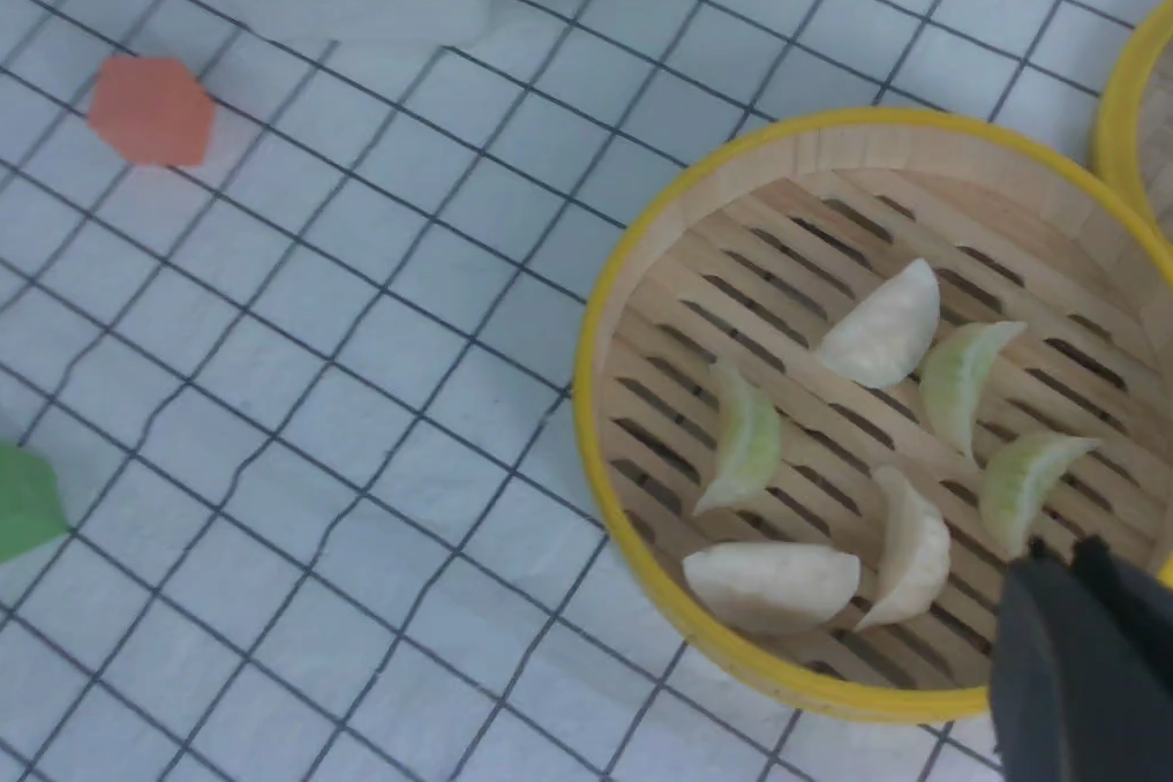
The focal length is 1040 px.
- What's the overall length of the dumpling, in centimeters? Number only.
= 5.0
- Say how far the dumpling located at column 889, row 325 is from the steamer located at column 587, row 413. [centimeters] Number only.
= 12.5
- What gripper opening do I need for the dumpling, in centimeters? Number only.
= 3.2
